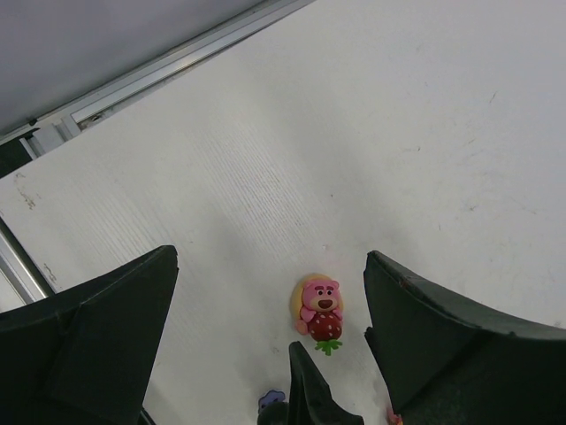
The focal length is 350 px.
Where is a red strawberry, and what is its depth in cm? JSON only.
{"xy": [325, 327], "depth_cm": 32.0}
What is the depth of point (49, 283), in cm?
32.5
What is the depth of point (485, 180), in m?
0.41
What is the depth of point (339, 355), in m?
0.38
